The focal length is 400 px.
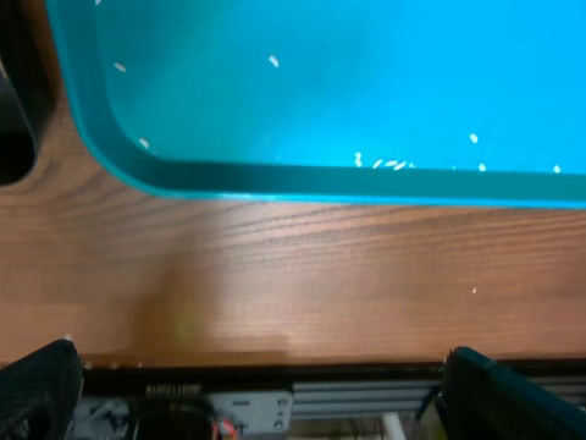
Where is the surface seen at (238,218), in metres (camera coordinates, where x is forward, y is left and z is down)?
(0.250, 0.035, -0.001)

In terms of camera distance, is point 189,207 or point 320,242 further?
point 320,242

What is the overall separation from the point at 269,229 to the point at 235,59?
0.109 metres

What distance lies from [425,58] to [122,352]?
1.005 feet

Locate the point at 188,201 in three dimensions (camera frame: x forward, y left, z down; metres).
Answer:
(0.238, 0.064, -0.011)

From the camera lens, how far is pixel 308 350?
1.130 ft

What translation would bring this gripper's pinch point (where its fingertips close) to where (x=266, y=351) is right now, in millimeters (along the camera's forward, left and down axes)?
(245, 15, 79)

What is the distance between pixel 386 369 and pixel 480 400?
314mm

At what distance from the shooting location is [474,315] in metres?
0.338

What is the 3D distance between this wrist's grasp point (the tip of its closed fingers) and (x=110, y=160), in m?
0.147

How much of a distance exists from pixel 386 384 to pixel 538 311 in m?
0.144

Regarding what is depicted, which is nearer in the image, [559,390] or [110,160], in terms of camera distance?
[110,160]

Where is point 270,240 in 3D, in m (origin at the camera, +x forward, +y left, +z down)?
(0.264, 0.016, 0.013)

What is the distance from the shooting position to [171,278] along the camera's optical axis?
10.83 inches

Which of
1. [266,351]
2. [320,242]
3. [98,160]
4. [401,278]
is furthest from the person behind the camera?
[266,351]

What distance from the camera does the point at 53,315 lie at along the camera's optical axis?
285 mm

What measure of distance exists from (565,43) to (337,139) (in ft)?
0.389

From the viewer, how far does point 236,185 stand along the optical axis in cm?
21.7

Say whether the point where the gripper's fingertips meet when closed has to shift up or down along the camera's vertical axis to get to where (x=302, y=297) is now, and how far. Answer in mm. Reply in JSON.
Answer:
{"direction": "down", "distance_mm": 25}

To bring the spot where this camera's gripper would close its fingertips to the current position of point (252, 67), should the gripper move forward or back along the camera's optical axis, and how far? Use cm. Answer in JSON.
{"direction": "forward", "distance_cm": 9.6}

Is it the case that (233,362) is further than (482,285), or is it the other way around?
(233,362)

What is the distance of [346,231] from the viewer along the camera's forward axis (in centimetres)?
26.6

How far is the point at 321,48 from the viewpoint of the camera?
0.190m

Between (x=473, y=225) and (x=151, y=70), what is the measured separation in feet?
0.728

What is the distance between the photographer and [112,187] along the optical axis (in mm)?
226

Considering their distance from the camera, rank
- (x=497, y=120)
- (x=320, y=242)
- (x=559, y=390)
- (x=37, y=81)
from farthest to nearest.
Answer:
(x=559, y=390) → (x=320, y=242) → (x=497, y=120) → (x=37, y=81)

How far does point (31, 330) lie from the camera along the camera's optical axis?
0.293 m
